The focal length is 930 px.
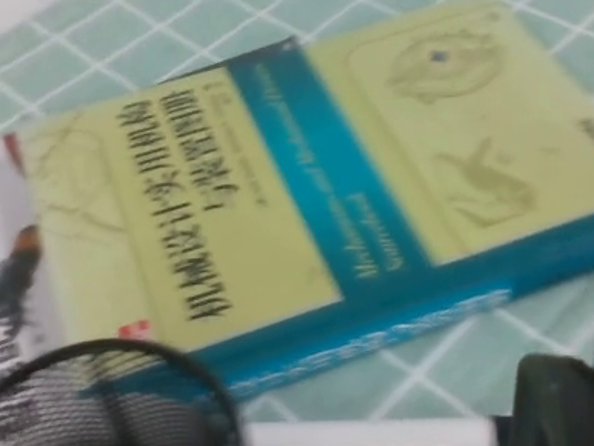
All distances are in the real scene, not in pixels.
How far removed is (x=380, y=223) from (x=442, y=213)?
2.8 cm

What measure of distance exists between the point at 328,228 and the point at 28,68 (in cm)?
23.3

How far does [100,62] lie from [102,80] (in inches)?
0.63

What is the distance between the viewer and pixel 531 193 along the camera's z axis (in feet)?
1.353

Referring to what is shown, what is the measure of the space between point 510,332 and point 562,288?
3.1 centimetres

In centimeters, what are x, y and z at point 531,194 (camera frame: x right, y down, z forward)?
(10.3, -1.2, 41.2)

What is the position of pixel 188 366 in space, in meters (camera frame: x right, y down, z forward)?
(-0.037, 0.049, 0.314)

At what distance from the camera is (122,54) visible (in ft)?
1.768

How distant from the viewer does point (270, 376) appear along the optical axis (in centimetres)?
36.4

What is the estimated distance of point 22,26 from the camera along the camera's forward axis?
563mm

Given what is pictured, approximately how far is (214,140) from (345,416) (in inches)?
6.11

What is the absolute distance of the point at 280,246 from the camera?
39.8 centimetres

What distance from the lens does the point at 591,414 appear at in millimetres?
95

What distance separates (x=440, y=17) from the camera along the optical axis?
0.503m

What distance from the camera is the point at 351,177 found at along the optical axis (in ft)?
1.391

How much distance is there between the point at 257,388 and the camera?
36.7cm

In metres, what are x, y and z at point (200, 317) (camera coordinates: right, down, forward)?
(-0.039, 0.038, 0.376)

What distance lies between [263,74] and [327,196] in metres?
0.095

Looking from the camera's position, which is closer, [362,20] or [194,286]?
[194,286]

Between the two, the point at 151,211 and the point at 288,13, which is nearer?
the point at 151,211
